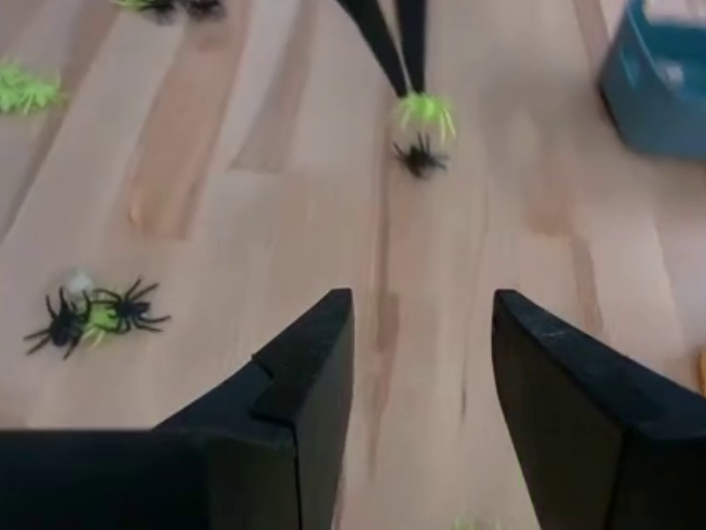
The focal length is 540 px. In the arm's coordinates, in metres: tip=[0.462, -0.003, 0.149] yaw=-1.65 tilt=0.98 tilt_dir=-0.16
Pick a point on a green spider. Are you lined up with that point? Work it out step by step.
Green spider: at (428, 108)
Going straight down, the gripper lands at: (362, 471)
Offset right in the image ≈ 0.017 m
Offset up in the image ≈ 0.130 m
Image right, in the arm's axes = (cos(yaw), sin(yaw)) = (cos(-1.65), sin(-1.65)) = (-0.079, -0.997)
Image up, in the arm's axes = (-sin(yaw), cos(yaw)) = (0.997, -0.079)
Move = offset right * image right + offset up * image up = 0.017 * (-0.079, -0.997) + 0.130 * (0.997, -0.079) = (0.128, -0.027) m
New position = tip + move = (0.462, -0.003) + (0.128, -0.027) = (0.590, -0.030) m
Length of the move = sqrt(0.128^2 + (-0.027)^2) = 0.131 m
Lined up (within 0.02 m)? 0.131 >= 0.02, so no
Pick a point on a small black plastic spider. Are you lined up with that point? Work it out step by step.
Small black plastic spider: at (421, 160)
Going straight down, the gripper lands at: (362, 471)
Offset right in the image ≈ 0.030 m
Offset up in the image ≈ 0.170 m
Image right, in the arm's axes = (cos(yaw), sin(yaw)) = (cos(-1.65), sin(-1.65)) = (-0.079, -0.997)
Image up, in the arm's axes = (-sin(yaw), cos(yaw)) = (0.997, -0.079)
Move = offset right * image right + offset up * image up = 0.030 * (-0.079, -0.997) + 0.170 * (0.997, -0.079) = (0.167, -0.043) m
New position = tip + move = (0.462, -0.003) + (0.167, -0.043) = (0.629, -0.046) m
Length of the move = sqrt(0.167^2 + (-0.043)^2) = 0.172 m
Lined up (within 0.02 m)? 0.172 >= 0.02, so no
